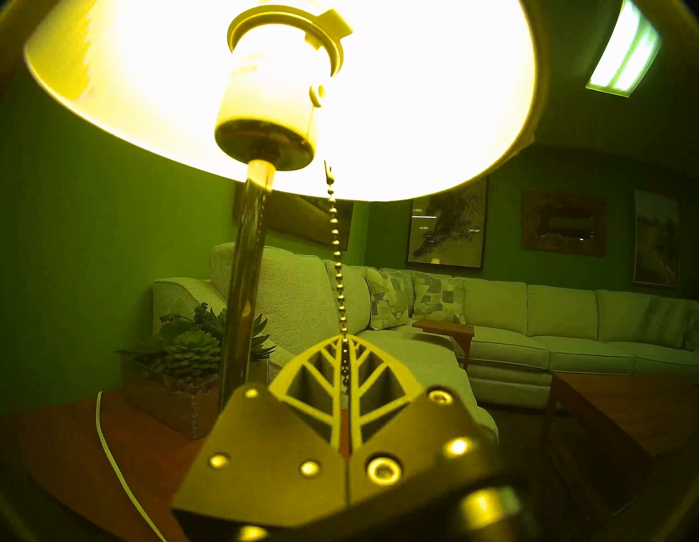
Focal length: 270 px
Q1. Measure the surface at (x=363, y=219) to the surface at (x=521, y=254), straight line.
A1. about 1.66 m

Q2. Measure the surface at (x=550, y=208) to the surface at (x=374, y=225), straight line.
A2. about 1.84 m

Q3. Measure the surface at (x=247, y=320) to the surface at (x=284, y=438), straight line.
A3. about 0.06 m

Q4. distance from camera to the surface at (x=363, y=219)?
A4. about 2.90 m

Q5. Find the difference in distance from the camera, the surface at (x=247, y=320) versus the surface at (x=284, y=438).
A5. about 0.05 m

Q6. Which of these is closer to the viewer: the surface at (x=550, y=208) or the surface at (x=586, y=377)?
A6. the surface at (x=586, y=377)

